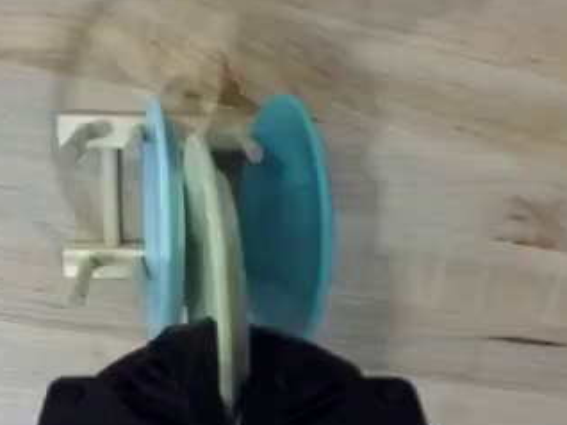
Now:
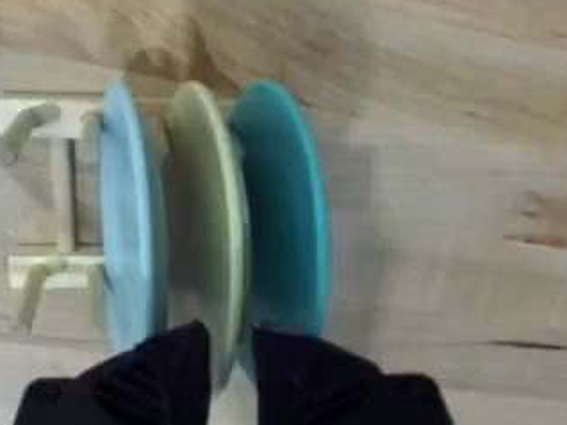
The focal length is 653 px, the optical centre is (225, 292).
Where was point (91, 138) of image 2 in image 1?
[136, 148]
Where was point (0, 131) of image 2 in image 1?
[61, 142]
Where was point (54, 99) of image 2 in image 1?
[107, 116]
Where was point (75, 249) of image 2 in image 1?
[120, 245]
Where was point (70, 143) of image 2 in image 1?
[117, 152]
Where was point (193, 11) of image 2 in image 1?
[221, 44]
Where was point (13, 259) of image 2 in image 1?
[67, 253]
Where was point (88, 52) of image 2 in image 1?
[134, 78]
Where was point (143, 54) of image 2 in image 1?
[179, 80]
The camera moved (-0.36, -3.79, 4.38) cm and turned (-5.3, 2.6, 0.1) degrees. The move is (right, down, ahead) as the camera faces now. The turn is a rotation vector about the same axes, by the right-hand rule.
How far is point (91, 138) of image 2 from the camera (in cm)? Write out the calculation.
In image 1: (136, 148)
Lens distortion: small
With the camera's turn undone = (136, 148) rotated by (5.3, -2.6, -0.1) degrees = (103, 82)
Disparity in y = 82 - 138 = -56 px
Pixels from centre = 82 - 292 = -210 px
Depth = (focal length × move down - pixels from centre × move ahead) / disparity = (653 × (-3.79) - (-210) × 4.38) / (-56) = (-2474.87 - (-919.8)) / (-56) = -1555.07 / (-56) = 27.8 cm
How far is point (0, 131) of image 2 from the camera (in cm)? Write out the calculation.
In image 1: (61, 142)
Lens distortion: small
With the camera's turn undone = (61, 142) rotated by (5.3, -2.6, -0.1) degrees = (24, 75)
Disparity in y = 75 - 131 = -56 px
Pixels from centre = 75 - 292 = -217 px
Depth = (focal length × move down - pixels from centre × move ahead) / disparity = (653 × (-3.79) - (-217) × 4.38) / (-56) = (-2474.87 - (-950.46)) / (-56) = -1524.41 / (-56) = 27.2 cm
